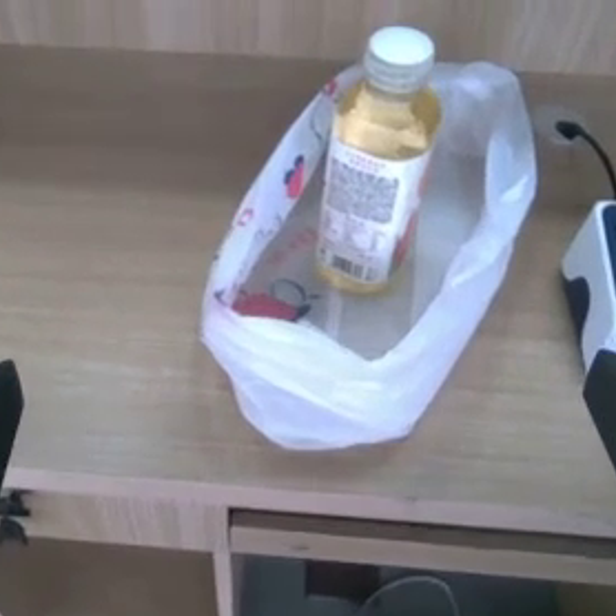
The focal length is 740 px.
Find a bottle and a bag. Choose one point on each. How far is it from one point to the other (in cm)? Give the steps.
Bottle: at (388, 111), depth: about 42.0 cm
Bag: at (333, 388), depth: about 40.8 cm
Difference in the image plane: about 16.2 cm
Depth difference = 42.0 - 40.8 = 1.2 cm
Straight-line distance = sqrt(difference in the image plane^2 + depth difference^2) = sqrt(16.2^2 + 1.2^2) = 16.2 cm
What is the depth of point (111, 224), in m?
0.572
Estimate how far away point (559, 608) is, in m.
1.090
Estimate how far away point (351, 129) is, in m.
0.434
